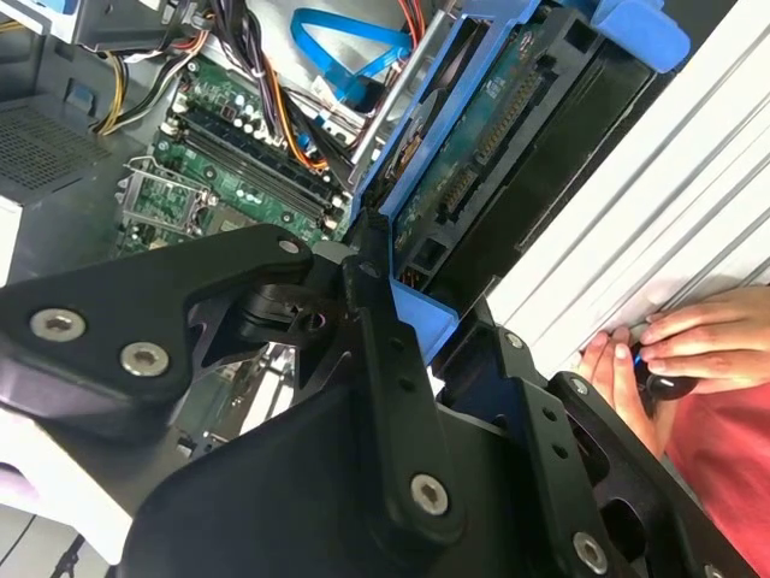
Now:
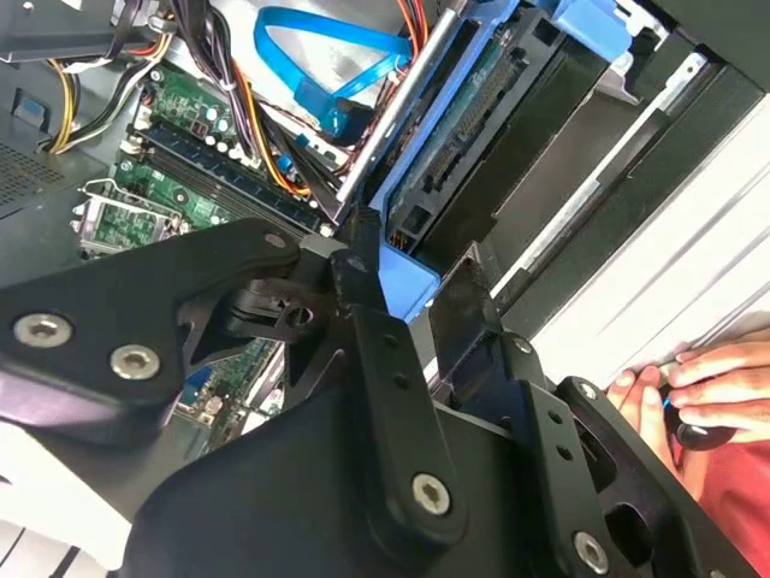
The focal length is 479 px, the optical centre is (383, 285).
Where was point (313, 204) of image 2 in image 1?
[326, 178]
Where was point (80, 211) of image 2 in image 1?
[123, 184]
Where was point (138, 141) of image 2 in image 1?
[175, 123]
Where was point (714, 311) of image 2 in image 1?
[679, 276]
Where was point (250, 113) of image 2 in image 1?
[276, 98]
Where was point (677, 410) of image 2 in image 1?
[646, 363]
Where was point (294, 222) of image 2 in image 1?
[309, 193]
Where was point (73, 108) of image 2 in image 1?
[122, 95]
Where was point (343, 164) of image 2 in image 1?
[352, 142]
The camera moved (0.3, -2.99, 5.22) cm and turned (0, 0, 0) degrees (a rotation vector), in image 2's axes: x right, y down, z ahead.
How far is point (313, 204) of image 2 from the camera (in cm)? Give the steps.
Same point in image 1: (326, 178)
Lens distortion: small
With the camera's turn undone = (326, 178) rotated by (0, 0, 0) degrees = (326, 178)
Parallax in y = 178 − 204 = -26 px
Pixels from centre = 178 − 285 = -107 px
Depth = (focal length × move down − pixels from centre × move ahead) / parallax = (479 × (-2.99) − (-107) × 5.22) / (-26) = (-1432.21 − (-558.54)) / (-26) = -873.67 / (-26) = 33.6 cm
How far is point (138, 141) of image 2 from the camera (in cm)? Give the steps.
Same point in image 1: (175, 123)
Lens distortion: small
With the camera's turn undone = (175, 123) rotated by (0, 0, 0) degrees = (175, 123)
Parallax in x = 175 − 138 = 37 px
Pixels from centre = 175 − 383 = -208 px
Depth = (focal length × move right − pixels from centre × move ahead) / parallax = (479 × 0.3 − (-208) × 5.22) / 37 = (143.7 − (-1085.76)) / 37 = 1229.46 / 37 = 33.2 cm
